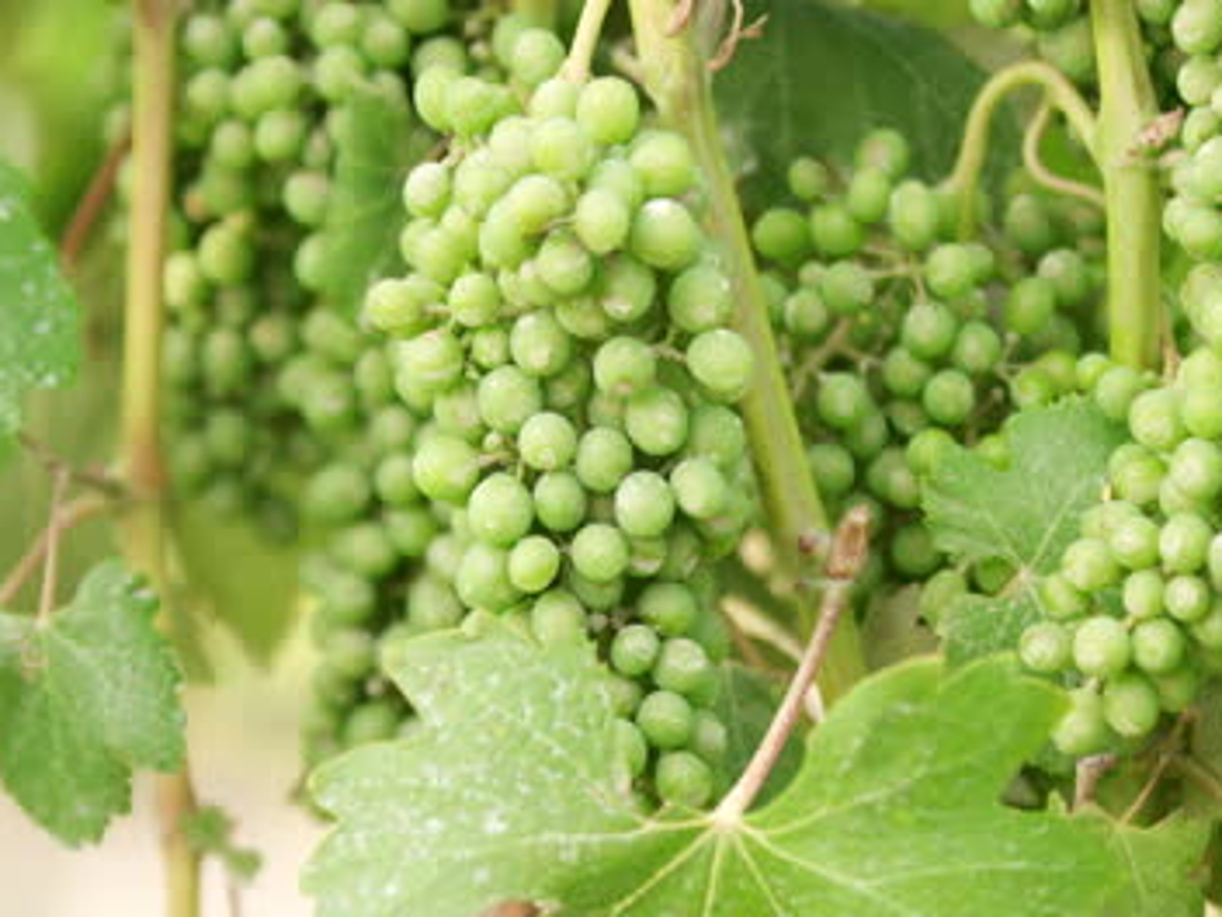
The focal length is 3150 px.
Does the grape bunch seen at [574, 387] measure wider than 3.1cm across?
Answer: Yes
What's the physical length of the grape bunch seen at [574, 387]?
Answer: 13.9cm
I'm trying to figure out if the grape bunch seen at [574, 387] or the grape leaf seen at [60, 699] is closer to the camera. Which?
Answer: The grape bunch
